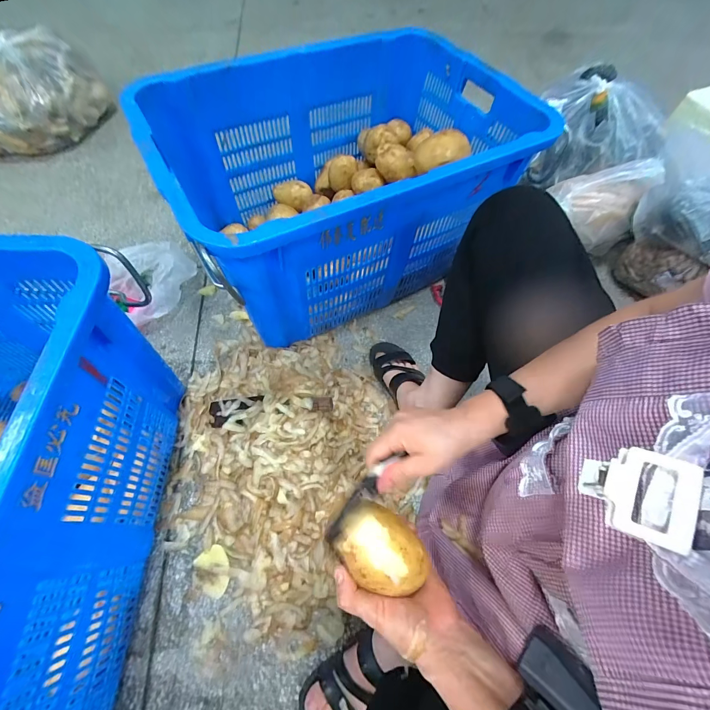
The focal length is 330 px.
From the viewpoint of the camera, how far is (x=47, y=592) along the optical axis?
0.330 m

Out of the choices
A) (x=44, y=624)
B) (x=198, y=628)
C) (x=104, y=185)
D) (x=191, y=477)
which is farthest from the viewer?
(x=104, y=185)

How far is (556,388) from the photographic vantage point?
336mm

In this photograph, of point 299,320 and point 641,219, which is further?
point 641,219

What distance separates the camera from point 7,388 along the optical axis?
25.07 inches

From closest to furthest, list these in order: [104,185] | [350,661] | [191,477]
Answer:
1. [350,661]
2. [191,477]
3. [104,185]

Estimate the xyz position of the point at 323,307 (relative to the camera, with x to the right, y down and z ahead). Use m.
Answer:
(-0.064, -0.095, 0.653)

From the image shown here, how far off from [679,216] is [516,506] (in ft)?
2.481

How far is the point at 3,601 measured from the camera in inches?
11.23

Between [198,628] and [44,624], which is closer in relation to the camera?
[44,624]

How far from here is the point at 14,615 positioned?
0.963 ft

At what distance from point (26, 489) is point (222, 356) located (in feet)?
1.423

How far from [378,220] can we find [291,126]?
0.401m

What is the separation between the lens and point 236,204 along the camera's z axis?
0.802 metres

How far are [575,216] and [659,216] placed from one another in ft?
0.510

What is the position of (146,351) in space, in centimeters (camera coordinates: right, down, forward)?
(-33.0, -0.6, 51.8)

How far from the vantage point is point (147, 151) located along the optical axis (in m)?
0.467

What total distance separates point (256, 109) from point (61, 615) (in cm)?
86.2

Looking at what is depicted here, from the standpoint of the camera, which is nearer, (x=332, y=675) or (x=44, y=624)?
(x=44, y=624)

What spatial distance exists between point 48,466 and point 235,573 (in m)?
0.345

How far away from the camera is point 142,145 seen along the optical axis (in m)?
0.472

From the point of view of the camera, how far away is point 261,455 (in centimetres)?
56.9

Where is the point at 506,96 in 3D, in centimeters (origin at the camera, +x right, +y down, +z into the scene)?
(28.2, -48.0, 60.8)
